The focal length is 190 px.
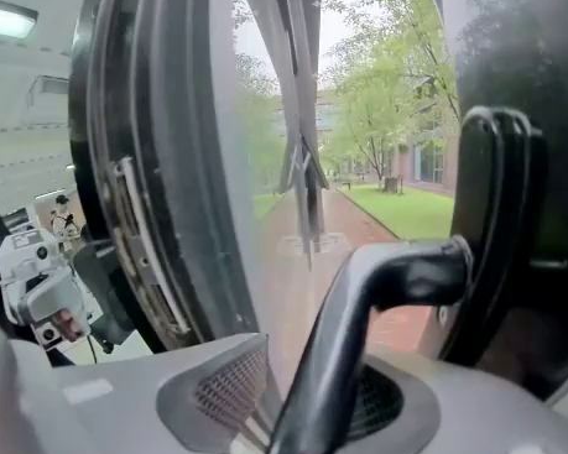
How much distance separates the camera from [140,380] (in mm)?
43

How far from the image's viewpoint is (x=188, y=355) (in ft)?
0.210

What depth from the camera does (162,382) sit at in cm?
4.3

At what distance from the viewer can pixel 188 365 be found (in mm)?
56

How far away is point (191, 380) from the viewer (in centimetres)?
5.2
